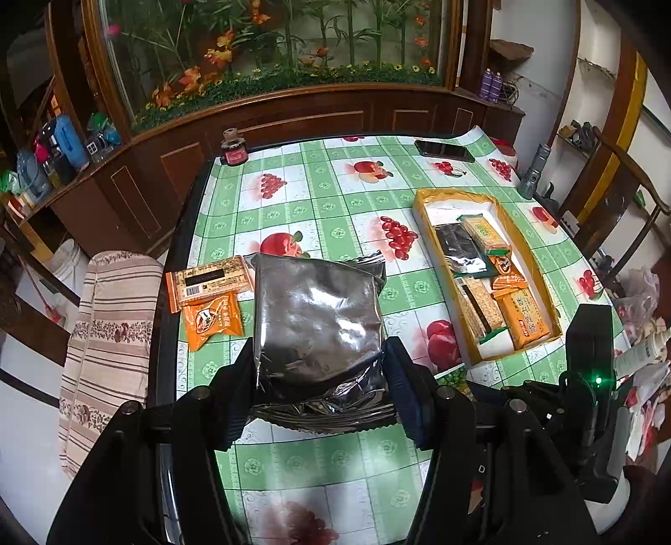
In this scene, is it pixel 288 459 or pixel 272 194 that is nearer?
pixel 288 459

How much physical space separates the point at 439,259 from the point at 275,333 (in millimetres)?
292

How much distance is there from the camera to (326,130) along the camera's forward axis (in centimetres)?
120.9

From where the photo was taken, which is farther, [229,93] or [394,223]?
[229,93]

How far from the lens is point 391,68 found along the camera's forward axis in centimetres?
101.9

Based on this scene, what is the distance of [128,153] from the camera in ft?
2.990

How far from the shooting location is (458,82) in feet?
3.827

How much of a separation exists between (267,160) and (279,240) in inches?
10.78

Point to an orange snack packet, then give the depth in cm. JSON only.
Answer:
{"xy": [214, 321], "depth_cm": 30.5}

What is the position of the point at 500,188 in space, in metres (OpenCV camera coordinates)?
(0.431, -0.212, 0.491)

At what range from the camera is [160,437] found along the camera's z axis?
0.199 ft

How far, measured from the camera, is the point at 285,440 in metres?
0.241

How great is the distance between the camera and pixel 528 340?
0.265 meters

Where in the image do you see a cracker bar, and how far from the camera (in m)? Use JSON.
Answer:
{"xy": [210, 283], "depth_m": 0.333}

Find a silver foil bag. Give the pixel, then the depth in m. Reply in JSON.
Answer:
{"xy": [319, 310], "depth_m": 0.108}

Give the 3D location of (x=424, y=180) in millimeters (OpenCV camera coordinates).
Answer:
(216, -202, 494)

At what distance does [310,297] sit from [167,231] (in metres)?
1.625

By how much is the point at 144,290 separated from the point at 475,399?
76.4 centimetres

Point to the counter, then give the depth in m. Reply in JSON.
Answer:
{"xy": [336, 461], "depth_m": 0.226}

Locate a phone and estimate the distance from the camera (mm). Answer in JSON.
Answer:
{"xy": [445, 150], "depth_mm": 566}

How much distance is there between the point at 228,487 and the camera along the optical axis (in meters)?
0.204
